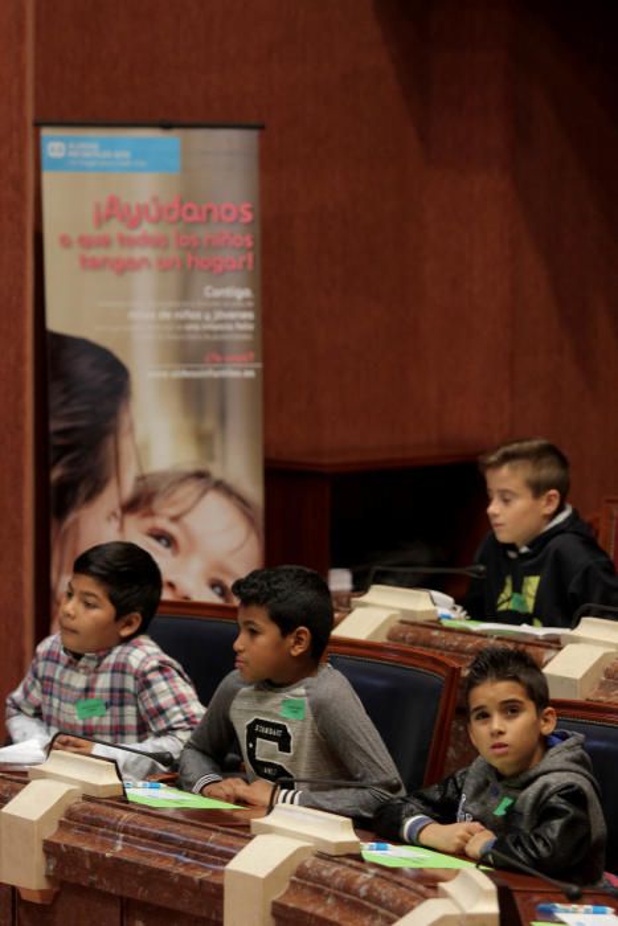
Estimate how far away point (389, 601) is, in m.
6.94
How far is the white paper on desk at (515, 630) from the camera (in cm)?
659.8
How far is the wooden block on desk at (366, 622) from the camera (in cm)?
672.2
